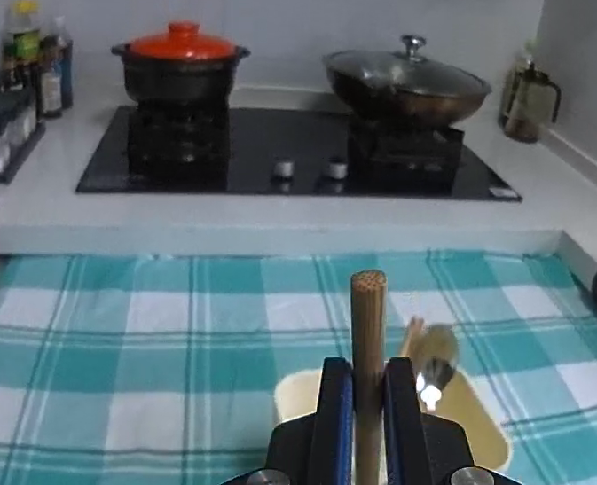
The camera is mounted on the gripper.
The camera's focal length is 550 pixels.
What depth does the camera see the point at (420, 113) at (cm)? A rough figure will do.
90

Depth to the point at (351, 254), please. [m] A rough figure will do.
0.79

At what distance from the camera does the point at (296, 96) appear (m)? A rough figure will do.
1.23

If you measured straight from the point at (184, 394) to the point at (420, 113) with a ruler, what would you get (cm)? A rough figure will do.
61

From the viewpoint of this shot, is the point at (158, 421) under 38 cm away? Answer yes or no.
no

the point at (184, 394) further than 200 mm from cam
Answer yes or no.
yes

